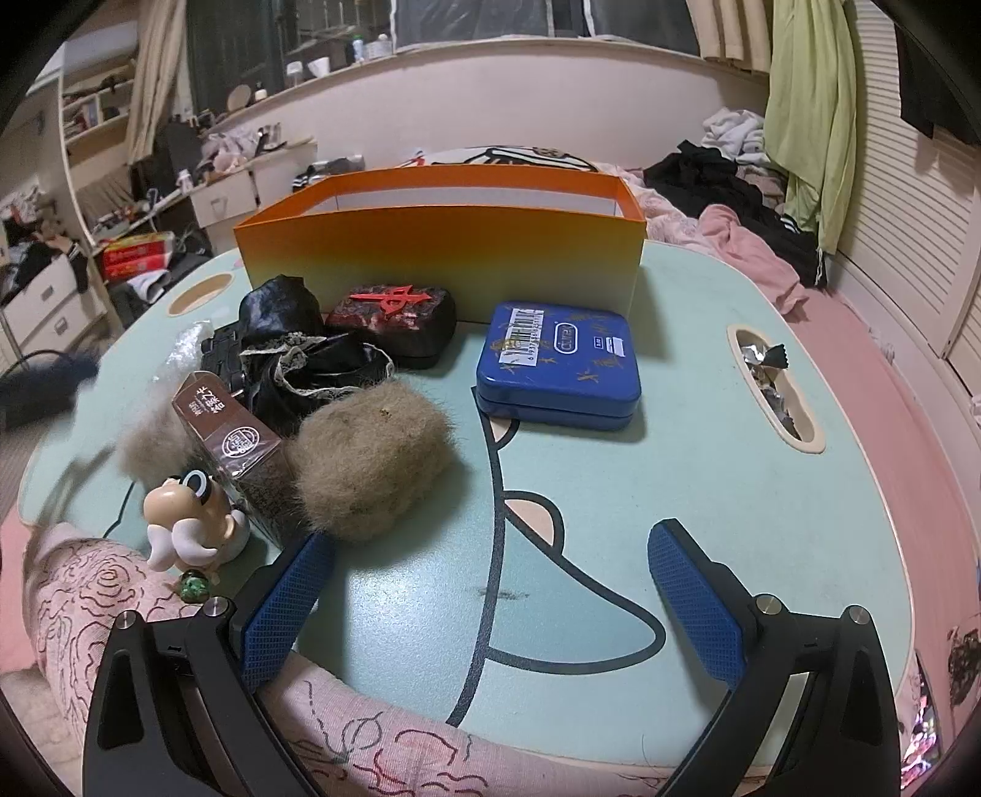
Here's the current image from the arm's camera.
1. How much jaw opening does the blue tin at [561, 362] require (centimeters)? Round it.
Close to 6 cm.
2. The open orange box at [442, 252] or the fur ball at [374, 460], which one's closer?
That's the fur ball.
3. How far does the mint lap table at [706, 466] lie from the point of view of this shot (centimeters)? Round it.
Close to 13 cm.
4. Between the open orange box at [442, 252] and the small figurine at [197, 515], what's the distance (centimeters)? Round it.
Somewhere around 15 cm.
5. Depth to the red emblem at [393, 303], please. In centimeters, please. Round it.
17 cm.
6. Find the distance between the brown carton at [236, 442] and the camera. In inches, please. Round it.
That's 4 in.
